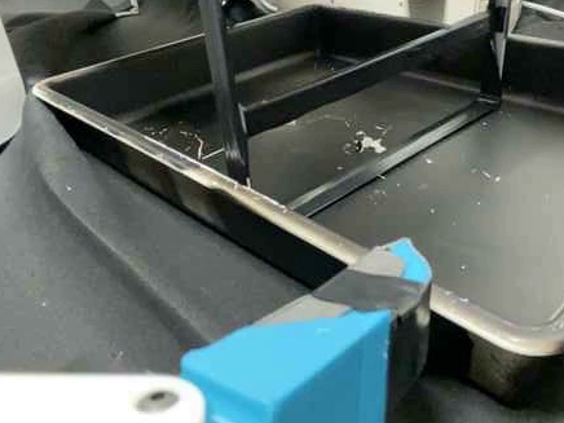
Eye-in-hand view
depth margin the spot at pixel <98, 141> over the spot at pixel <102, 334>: 108 mm.
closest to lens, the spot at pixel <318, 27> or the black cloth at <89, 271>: The black cloth at <89, 271>.
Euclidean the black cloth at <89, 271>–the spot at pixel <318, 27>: 360 mm.
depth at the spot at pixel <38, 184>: 357 mm.
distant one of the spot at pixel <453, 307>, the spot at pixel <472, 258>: The spot at pixel <472, 258>.
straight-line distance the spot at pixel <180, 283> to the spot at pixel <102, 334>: 38 mm.
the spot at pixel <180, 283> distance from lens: 266 mm.
